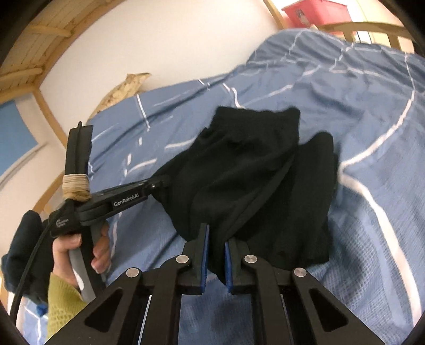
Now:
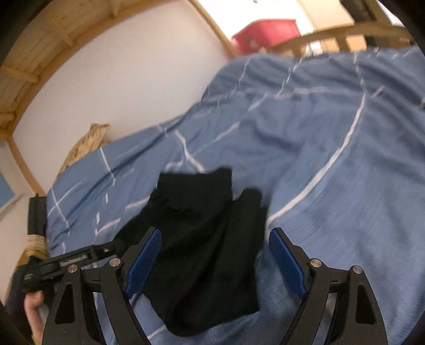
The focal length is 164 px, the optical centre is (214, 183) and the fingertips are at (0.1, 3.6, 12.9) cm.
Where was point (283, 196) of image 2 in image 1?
[352, 149]
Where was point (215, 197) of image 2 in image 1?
[284, 133]
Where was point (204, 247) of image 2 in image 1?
[266, 183]
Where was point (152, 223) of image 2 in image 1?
[204, 157]
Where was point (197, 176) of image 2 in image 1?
[263, 113]
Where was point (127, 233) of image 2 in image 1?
[172, 168]
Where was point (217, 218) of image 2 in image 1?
[286, 154]
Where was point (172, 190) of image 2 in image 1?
[231, 125]
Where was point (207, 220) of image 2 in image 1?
[276, 154]
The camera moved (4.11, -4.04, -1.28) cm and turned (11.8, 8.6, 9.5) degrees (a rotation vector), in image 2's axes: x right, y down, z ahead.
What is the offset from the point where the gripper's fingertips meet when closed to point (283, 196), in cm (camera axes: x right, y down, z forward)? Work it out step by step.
Match in image 1: (352, 149)
Lens distortion: too large to triangulate
Depth ≈ 15.5 cm
Right of the camera ≈ 7.0 cm
Down from the camera ≈ 1.4 cm
Offset = (right, down, depth) - fingertips = (7.0, 1.4, 15.5) - (0.1, 3.6, 12.9) = (6.9, -2.2, 2.6) cm
Is that point where the fingertips would close? no
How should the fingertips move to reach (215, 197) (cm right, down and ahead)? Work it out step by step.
Match in image 1: (284, 133)
Lens distortion: too large to triangulate
Depth ≈ 18.1 cm
Right of the camera = (x - centre x) · depth / focal length = (215 - 214) · 18.1 / 164 = 0.1 cm
Down from the camera = (y - centre y) · depth / focal length = (197 - 183) · 18.1 / 164 = 1.5 cm
Offset = (right, down, depth) - fingertips = (0.1, 1.5, 18.1) - (0.1, 3.6, 12.9) = (0.0, -2.1, 5.2) cm
Is that point where the fingertips would close? no
